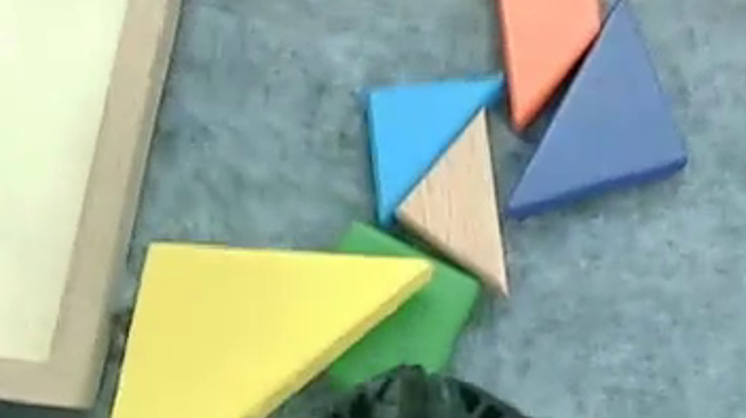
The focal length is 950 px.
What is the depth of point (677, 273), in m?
0.23
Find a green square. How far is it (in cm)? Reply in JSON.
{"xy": [419, 334], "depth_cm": 21.4}
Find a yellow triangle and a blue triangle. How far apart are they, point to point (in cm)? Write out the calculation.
Yellow triangle: at (237, 328), depth ≈ 20.6 cm
Blue triangle: at (613, 138), depth ≈ 22.8 cm
Difference in the image plane ≈ 9.4 cm
Depth difference = 22.8 - 20.6 = 2.2 cm
Total distance = √(difference in the image plane² + depth difference²) = √(9.4² + 2.2²) = 9.7 cm
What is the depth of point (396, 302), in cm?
20.7
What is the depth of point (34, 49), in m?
0.24
